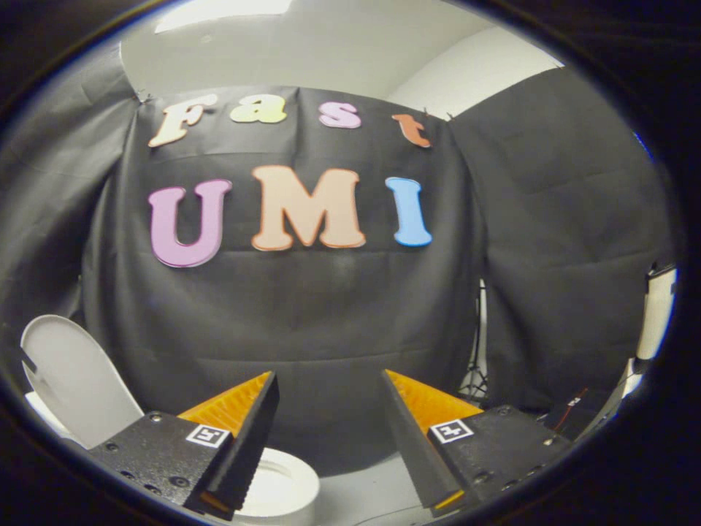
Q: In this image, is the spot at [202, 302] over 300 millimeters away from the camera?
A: Yes.
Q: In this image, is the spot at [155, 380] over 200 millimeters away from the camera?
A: Yes.
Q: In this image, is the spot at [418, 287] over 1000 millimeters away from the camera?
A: No.
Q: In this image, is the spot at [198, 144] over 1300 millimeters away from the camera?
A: No.
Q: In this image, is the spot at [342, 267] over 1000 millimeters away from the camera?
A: No.
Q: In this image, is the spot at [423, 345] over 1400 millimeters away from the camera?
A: No.
